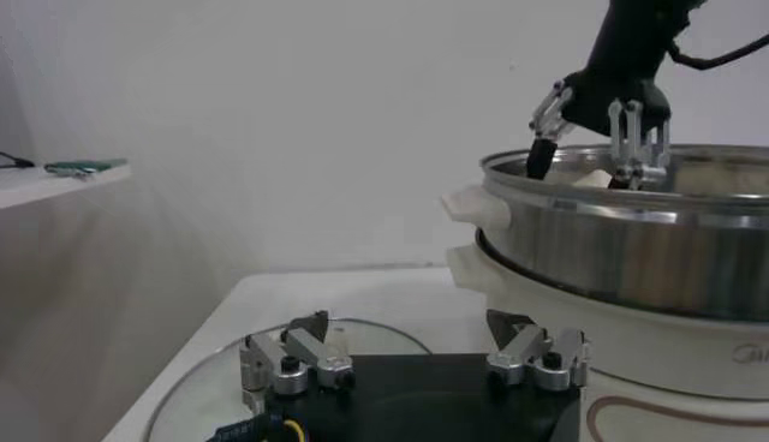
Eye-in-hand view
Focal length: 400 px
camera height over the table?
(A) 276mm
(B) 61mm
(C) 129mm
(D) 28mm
A
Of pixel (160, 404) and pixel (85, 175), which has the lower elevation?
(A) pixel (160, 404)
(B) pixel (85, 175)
A
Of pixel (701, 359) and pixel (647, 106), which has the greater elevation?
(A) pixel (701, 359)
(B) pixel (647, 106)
B
